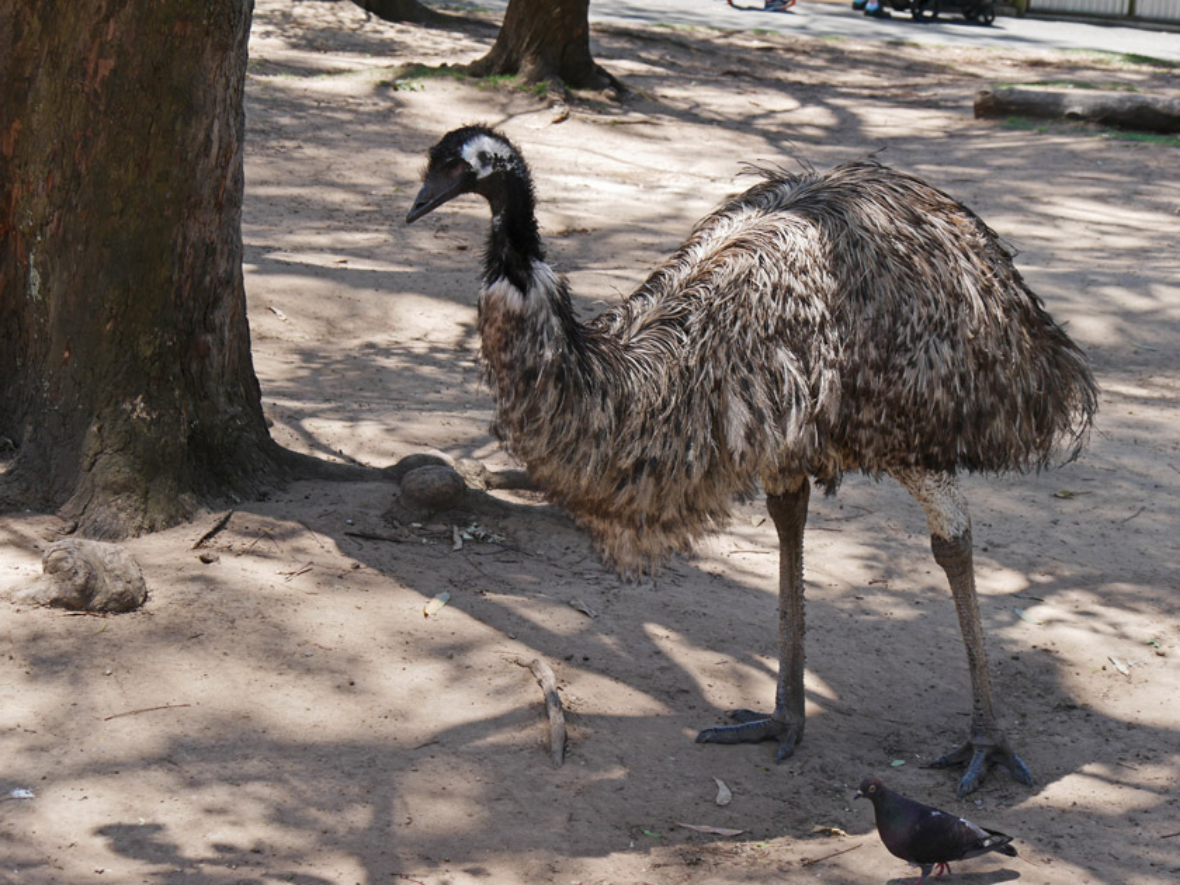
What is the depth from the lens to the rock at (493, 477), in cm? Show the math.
Edge pixels: (455, 469), (533, 485)
Physical size parallel to the image plane ≈ 36.9 cm
Size in pixels = √((533 - 455)² + (485 - 469)²) = 80 px
Focal length ≈ 2610 px
Depth = focal length · physical size / size in pixels = 2610 · 36.9 / 80 = 1203.9 cm
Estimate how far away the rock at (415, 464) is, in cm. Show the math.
Edge pixels: (387, 472), (450, 457)
Physical size parallel to the image plane ≈ 28.7 cm
Size in pixels = √((450 - 387)² + (472 - 457)²) = 65 px
Depth = focal length · physical size / size in pixels = 2610 · 28.7 / 65 = 1152.4 cm
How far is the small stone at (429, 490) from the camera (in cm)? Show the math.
Edge pixels: (399, 488), (467, 488)
Physical size parallel to the image plane ≈ 28.3 cm
Size in pixels = 467 - 399 = 68 px
Depth = focal length · physical size / size in pixels = 2610 · 28.3 / 68 = 1086.2 cm
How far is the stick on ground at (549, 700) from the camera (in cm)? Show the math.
Edge pixels: (519, 657), (560, 766)
Physical size parallel to the image plane ≈ 38.4 cm
Size in pixels = √((560 - 519)² + (766 - 657)²) = 116 px
Depth = focal length · physical size / size in pixels = 2610 · 38.4 / 116 = 864.0 cm
